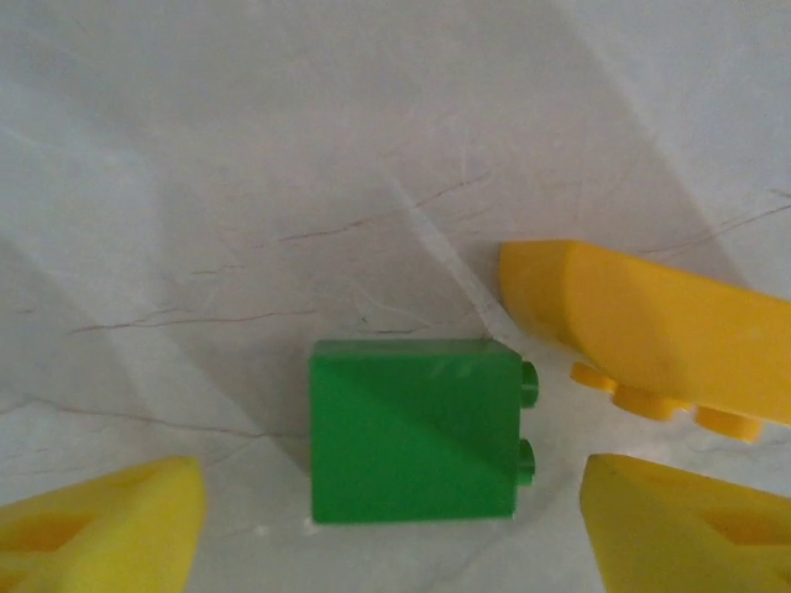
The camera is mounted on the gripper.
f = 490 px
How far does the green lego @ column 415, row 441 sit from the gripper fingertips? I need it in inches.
0.5
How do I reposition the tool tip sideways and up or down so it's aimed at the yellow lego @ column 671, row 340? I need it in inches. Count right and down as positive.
1.6, -1.4
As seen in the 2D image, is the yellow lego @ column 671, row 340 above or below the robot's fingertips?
above
